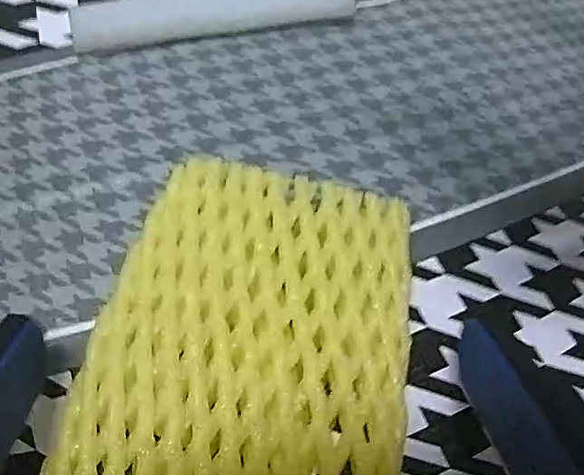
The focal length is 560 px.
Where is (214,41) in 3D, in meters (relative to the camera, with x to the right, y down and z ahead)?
(-0.028, -0.071, 0.194)

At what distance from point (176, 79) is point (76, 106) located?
35 millimetres

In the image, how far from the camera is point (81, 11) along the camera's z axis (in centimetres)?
18.1

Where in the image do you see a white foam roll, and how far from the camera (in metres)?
(211,19), 0.191 metres

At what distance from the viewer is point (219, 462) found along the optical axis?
0.103 meters

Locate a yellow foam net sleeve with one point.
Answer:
(238, 411)

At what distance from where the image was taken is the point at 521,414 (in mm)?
89

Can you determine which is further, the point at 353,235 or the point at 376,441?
the point at 353,235

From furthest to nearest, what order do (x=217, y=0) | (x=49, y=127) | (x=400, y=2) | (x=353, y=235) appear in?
1. (x=400, y=2)
2. (x=217, y=0)
3. (x=49, y=127)
4. (x=353, y=235)

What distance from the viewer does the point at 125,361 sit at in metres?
0.111

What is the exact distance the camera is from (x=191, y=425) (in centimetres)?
10.7

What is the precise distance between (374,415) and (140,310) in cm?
5.5

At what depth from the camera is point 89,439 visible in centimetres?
10.1

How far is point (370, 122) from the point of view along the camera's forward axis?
176 millimetres

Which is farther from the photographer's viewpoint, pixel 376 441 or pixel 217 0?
pixel 217 0

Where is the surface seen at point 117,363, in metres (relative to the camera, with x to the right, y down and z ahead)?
(-0.036, 0.027, 0.110)

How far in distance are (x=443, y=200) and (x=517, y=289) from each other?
3.5 centimetres

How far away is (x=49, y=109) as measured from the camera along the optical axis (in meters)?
0.169

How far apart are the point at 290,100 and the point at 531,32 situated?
12.2 centimetres
